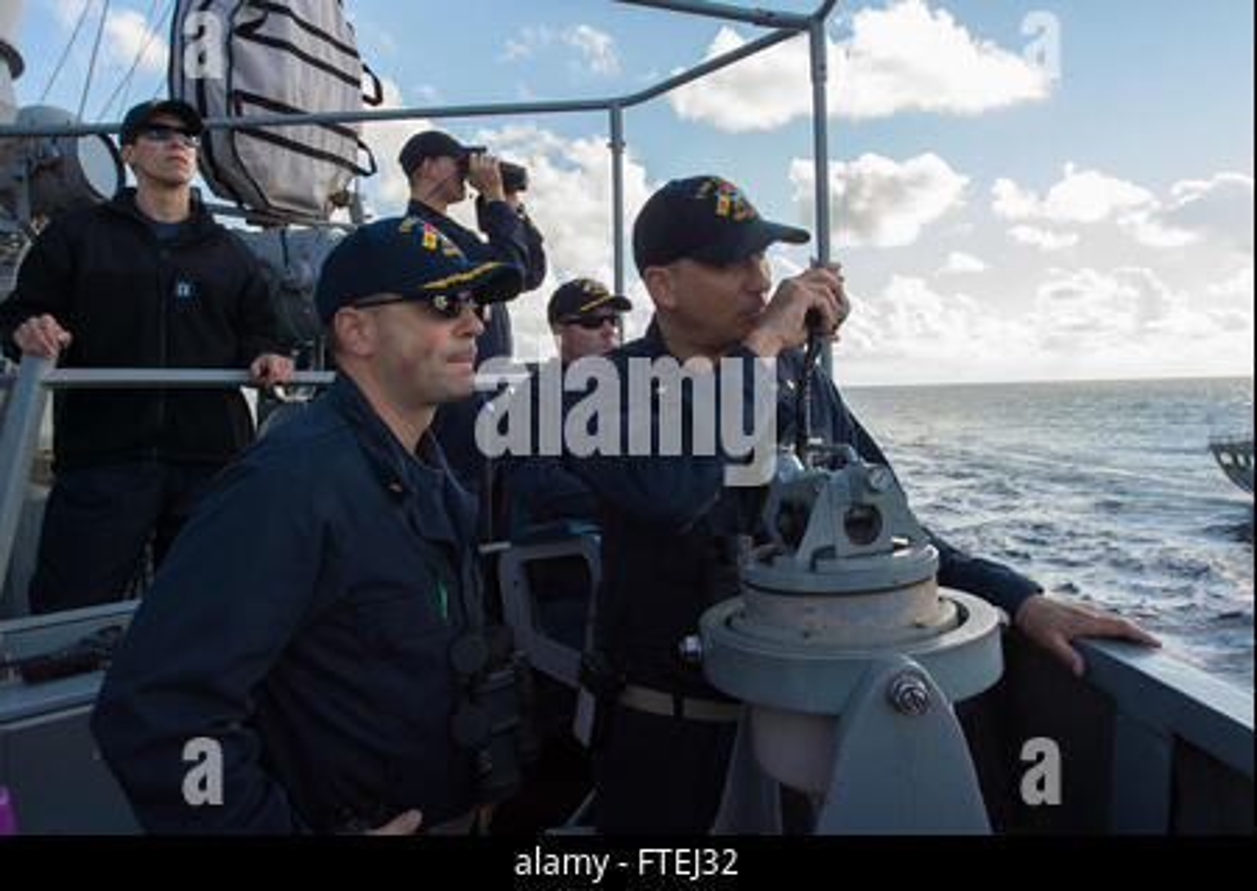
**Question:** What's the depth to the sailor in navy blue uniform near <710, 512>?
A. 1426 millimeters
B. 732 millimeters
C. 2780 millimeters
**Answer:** A

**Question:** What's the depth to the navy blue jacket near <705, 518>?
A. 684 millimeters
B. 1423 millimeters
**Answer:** B

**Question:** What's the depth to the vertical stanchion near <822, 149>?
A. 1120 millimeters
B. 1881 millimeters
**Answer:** B

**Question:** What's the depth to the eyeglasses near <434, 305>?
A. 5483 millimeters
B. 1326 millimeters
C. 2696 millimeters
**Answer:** B

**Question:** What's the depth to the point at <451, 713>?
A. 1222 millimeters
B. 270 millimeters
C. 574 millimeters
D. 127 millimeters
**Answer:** A

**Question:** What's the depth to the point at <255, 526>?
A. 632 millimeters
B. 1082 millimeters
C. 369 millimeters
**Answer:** B

